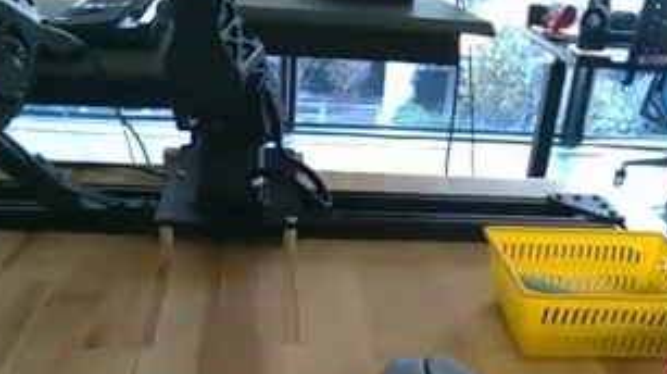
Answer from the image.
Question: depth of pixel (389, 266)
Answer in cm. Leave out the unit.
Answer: 60.2

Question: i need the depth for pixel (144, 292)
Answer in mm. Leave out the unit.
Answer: 532

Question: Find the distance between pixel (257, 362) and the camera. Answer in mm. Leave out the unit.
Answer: 456

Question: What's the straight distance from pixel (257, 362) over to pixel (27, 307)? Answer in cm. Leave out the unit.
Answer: 17.6

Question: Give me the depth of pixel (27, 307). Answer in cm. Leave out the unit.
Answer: 50.2

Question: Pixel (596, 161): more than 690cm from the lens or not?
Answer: No.

